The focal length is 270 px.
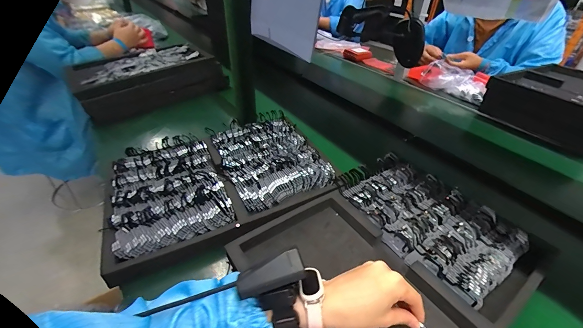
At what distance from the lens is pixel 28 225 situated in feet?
4.294

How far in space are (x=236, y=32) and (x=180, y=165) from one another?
36.3 centimetres

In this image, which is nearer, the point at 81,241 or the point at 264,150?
the point at 264,150

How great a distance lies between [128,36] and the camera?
1.217 metres

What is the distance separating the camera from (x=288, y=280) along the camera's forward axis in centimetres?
26.7

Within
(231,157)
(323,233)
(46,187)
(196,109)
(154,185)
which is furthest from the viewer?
(46,187)

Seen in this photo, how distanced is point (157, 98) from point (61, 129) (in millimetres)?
561

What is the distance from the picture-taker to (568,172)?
739 millimetres

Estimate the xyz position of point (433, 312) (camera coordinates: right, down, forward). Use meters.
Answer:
(0.190, 0.199, 0.361)

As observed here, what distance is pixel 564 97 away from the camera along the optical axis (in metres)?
0.797

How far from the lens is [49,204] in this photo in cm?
137.2

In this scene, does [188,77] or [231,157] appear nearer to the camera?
[231,157]

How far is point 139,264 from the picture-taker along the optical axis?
0.402 meters

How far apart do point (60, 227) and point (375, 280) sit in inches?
67.48

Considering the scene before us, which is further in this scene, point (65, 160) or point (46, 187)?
point (46, 187)

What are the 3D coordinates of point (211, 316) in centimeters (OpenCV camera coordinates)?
(-7.7, 14.8, 26.2)

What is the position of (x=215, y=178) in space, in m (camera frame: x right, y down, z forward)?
(-0.153, 0.029, 0.544)

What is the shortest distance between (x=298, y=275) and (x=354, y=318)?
71 mm

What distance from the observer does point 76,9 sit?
154.5cm

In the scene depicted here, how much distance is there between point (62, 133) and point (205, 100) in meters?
0.668

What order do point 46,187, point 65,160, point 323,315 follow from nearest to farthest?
point 323,315
point 65,160
point 46,187

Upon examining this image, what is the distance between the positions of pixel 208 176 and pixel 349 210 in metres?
0.284

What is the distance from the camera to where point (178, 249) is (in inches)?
16.61
